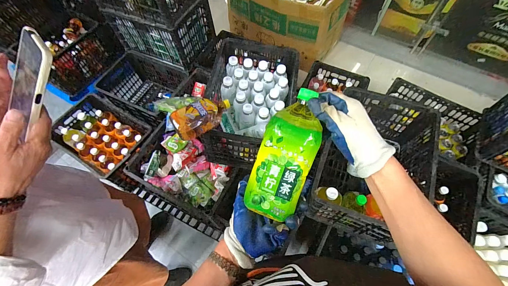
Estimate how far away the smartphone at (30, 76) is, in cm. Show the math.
Edges: (38, 34), (21, 141)
True size across the view ≈ 15.6 cm
Apparent size = √((38 − 21)² + (141 − 34)²) = 108 px
Focal length ≈ 230 px
Depth = focal length × true size ÷ apparent size = 230 × 15.6 ÷ 108 = 33.2 cm
